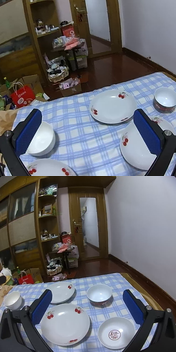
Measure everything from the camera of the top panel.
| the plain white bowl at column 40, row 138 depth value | 35.5 centimetres. |
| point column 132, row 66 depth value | 162.0 centimetres. |
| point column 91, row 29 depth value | 181.0 centimetres. |
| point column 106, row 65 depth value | 175.4 centimetres. |
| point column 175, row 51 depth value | 94.6 centimetres. |
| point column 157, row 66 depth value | 134.9 centimetres. |
